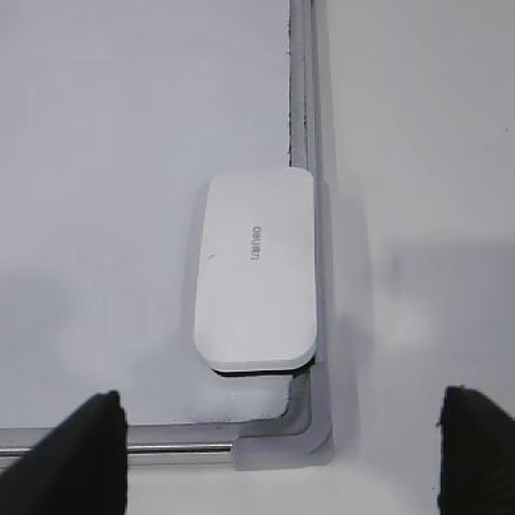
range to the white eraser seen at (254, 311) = 31.5 cm
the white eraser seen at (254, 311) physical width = 5.9 cm
